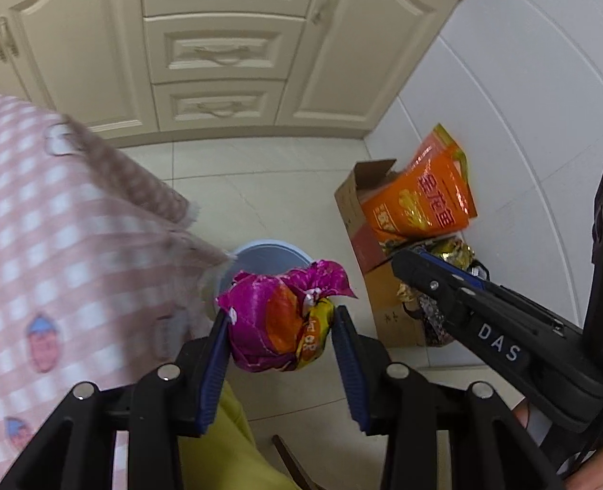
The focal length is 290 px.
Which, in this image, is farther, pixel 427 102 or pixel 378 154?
pixel 378 154

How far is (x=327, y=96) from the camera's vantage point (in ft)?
2.933

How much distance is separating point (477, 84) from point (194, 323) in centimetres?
83.2

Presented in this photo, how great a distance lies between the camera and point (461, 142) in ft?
2.326

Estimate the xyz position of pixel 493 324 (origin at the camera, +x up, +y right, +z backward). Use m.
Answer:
(-0.032, 0.078, -0.097)

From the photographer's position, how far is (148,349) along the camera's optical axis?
14.2 centimetres

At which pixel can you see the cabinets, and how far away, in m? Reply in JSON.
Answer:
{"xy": [221, 42], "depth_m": 0.604}

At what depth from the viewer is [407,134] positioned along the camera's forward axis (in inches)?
36.51

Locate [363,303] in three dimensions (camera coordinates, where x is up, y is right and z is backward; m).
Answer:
(-0.192, 0.206, -0.941)

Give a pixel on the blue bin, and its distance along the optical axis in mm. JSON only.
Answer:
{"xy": [264, 257], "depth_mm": 705}

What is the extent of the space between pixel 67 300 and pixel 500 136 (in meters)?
0.834

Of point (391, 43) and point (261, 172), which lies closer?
point (391, 43)

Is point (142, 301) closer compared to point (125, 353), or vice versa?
point (125, 353)

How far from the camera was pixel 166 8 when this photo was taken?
45.7cm

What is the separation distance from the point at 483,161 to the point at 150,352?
0.811 meters

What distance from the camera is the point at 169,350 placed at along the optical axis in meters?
0.168

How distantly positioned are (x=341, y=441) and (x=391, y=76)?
118.2cm

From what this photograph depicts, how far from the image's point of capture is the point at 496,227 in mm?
643

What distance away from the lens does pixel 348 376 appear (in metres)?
0.089
